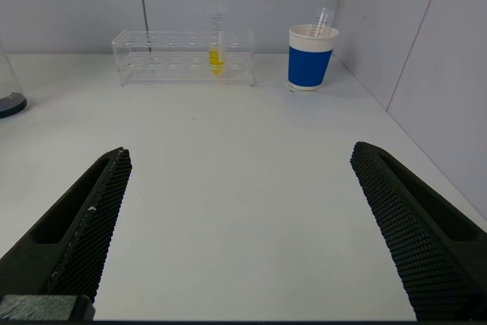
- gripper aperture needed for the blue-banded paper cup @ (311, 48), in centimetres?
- 6.3 centimetres
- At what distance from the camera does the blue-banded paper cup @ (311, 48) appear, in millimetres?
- 449 millimetres
